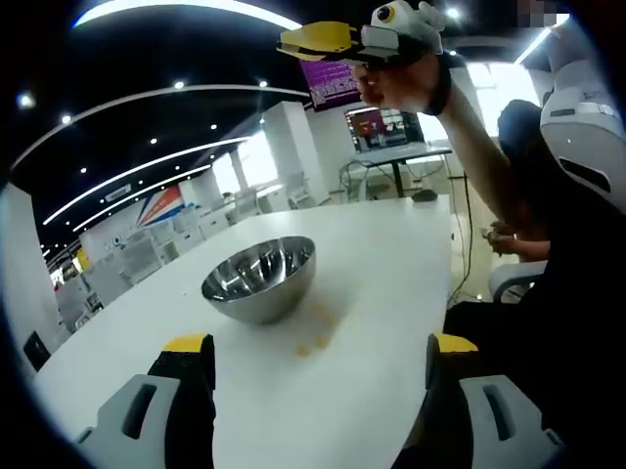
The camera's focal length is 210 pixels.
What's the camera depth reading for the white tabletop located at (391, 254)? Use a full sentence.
The estimated depth of the white tabletop located at (391, 254) from the camera is 40.8 centimetres.
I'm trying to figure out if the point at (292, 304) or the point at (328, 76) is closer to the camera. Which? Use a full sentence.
For the point at (292, 304) versus the point at (328, 76), closer to the camera is the point at (292, 304).
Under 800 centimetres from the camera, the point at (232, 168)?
yes
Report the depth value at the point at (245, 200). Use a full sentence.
From the look of it, the point at (245, 200) is 269.3 centimetres from the camera.
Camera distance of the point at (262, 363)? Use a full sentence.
The point at (262, 363) sits 23.2 centimetres from the camera.
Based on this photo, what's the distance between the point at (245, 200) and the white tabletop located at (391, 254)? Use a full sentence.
A string stretched from the point at (245, 200) to the white tabletop located at (391, 254) would measure 263.0 centimetres.
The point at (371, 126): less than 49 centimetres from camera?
no
